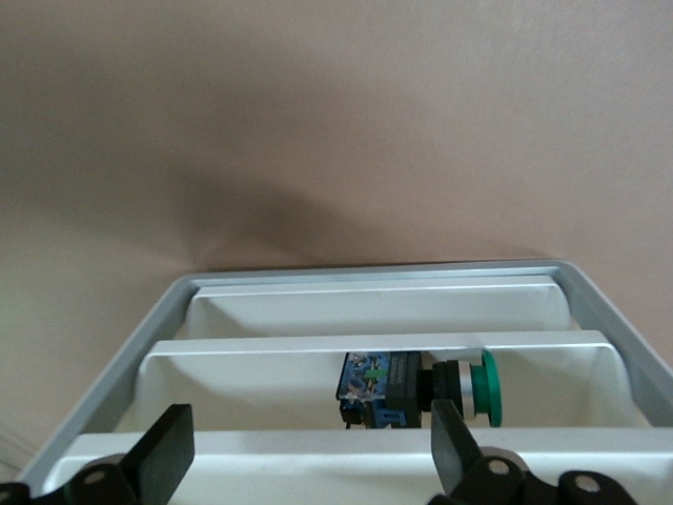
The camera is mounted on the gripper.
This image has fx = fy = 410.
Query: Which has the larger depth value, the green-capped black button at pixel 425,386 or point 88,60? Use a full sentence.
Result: For the green-capped black button at pixel 425,386 versus point 88,60, the deeper object is point 88,60.
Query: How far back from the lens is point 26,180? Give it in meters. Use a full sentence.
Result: Seen from the camera, point 26,180 lies at a depth of 0.287m.
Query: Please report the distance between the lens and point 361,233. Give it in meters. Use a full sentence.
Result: The range from the camera to point 361,233 is 0.285m.
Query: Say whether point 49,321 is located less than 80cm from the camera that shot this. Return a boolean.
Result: true
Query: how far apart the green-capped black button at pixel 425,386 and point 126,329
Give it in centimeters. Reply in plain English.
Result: Straight-line distance, the green-capped black button at pixel 425,386 to point 126,329: 27.2cm.
